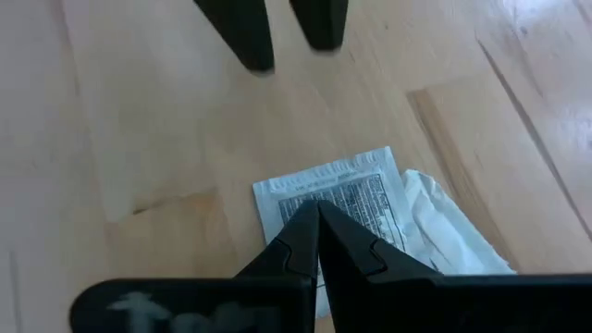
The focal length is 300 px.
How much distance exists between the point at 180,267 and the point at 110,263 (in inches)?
1.02

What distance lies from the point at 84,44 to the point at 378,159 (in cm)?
13.7

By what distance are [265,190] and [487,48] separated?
11.9 cm

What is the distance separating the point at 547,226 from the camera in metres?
0.116

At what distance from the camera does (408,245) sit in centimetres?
11.2

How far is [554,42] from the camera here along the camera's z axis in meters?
0.137

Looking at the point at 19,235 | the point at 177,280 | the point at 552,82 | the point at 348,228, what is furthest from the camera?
the point at 552,82

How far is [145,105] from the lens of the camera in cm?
12.5

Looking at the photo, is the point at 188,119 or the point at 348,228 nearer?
the point at 348,228

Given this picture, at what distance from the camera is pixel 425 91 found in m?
0.130

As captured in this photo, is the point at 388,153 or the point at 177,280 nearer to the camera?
the point at 177,280

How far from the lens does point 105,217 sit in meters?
0.114

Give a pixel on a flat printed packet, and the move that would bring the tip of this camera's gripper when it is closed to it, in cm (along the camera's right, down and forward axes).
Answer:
(344,200), offset (0.8, -0.5, 0.7)

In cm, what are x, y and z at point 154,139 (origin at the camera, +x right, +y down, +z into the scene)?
(-5.7, -1.1, 12.2)

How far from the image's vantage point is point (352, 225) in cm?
8.3

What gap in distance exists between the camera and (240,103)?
126 mm

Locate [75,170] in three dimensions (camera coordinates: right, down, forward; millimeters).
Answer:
(-87, 2, 118)

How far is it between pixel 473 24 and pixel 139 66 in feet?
0.500
